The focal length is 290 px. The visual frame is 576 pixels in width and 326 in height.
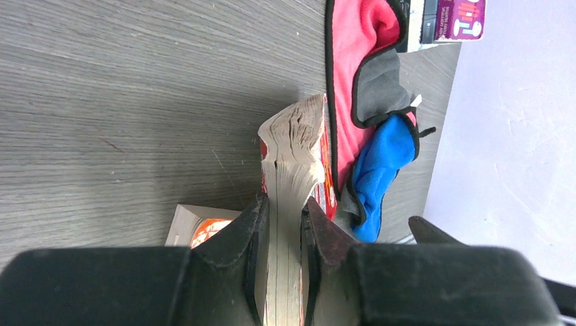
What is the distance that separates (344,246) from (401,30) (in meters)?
0.354

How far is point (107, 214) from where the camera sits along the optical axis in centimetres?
19.2

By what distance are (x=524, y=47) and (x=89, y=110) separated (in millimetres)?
829

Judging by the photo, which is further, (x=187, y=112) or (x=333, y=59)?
(x=333, y=59)

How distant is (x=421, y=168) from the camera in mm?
673

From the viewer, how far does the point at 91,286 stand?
0.032 meters

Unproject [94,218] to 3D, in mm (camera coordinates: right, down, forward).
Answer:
(-124, 34, 187)

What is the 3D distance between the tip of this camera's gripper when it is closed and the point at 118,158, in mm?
117

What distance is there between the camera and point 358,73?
1.201ft

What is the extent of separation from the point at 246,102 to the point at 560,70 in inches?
28.00

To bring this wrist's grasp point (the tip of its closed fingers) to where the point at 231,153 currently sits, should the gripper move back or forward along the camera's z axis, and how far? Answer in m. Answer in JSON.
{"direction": "forward", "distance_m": 0.108}

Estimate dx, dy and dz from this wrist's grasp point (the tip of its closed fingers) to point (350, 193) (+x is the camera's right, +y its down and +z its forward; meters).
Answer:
(0.084, 0.019, 0.229)

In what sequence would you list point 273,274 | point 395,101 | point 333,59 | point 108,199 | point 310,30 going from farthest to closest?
point 395,101, point 333,59, point 310,30, point 108,199, point 273,274

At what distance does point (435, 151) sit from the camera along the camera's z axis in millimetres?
726

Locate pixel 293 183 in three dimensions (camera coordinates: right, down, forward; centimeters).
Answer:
(0.3, 0.9, 14.0)

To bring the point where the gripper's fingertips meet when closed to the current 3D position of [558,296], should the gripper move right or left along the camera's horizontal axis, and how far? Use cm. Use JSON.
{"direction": "right", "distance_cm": 19.0}

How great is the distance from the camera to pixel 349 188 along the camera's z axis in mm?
378

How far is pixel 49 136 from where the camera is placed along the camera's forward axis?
0.161m

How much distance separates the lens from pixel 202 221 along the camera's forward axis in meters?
0.207

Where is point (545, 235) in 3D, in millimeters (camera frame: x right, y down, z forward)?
(552, 151, 622)

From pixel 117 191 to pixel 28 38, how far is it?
96mm

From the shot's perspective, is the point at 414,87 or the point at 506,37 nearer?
the point at 414,87

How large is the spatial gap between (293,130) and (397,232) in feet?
1.838

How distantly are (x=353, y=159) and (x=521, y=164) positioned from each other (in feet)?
1.606

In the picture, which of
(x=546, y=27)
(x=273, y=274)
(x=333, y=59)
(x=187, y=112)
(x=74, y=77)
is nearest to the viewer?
(x=273, y=274)

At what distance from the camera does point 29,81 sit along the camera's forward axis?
15.0 centimetres

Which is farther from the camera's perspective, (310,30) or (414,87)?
(414,87)
